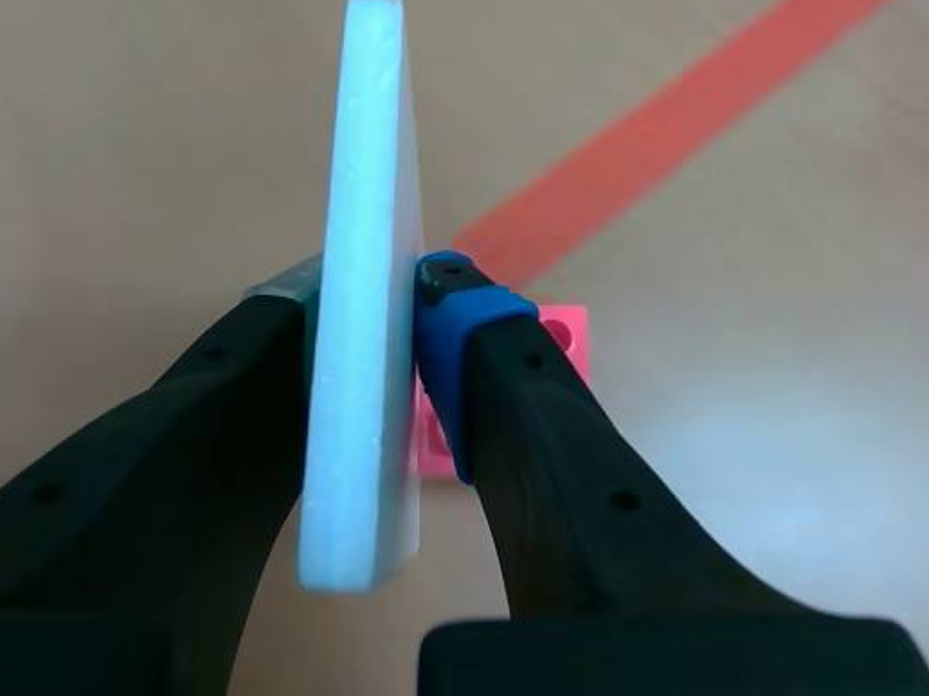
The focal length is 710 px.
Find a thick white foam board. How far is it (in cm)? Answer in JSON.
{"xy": [362, 493], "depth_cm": 7.2}
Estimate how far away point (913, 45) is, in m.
0.212
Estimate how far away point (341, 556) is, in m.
0.070
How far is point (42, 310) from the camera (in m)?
0.160
